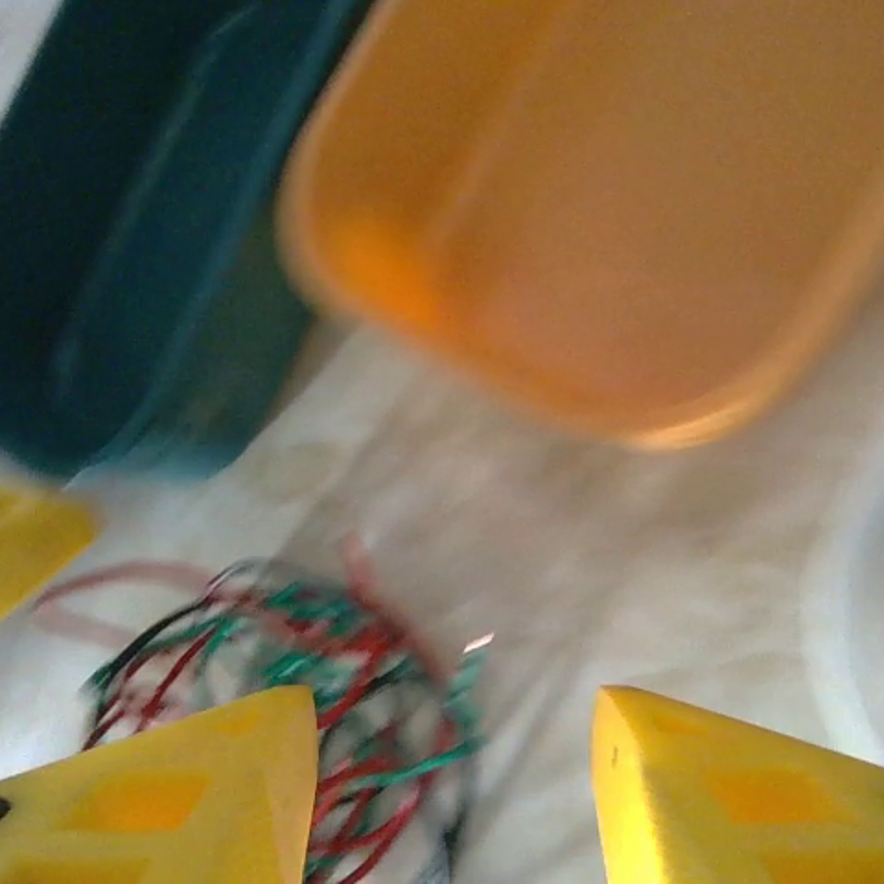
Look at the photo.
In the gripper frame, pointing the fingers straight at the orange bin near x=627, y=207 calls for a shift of 6 cm to the right and 4 cm up.
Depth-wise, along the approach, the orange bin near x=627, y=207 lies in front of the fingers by 18 cm.
